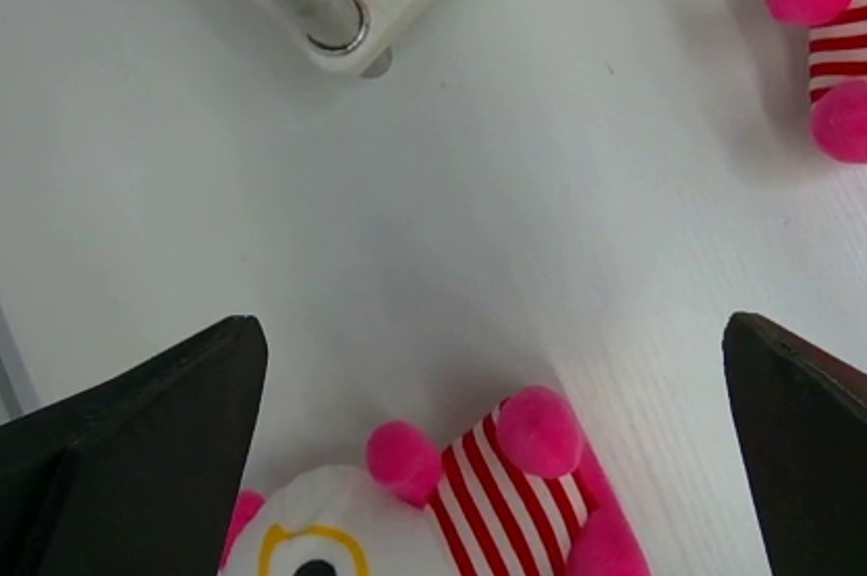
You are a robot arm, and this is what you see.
side-to-side offset of the striped doll located at (357, 572) from fingertips
I need it in inches. left: 2.1in
From where this photo was taken, how far away is the fabric located at (509, 523)? I need it in inches. around 13.7in
How far does the TCP still need to travel forward to reach the level of the striped doll located at (357, 572)? I need it in inches. around 1.0in
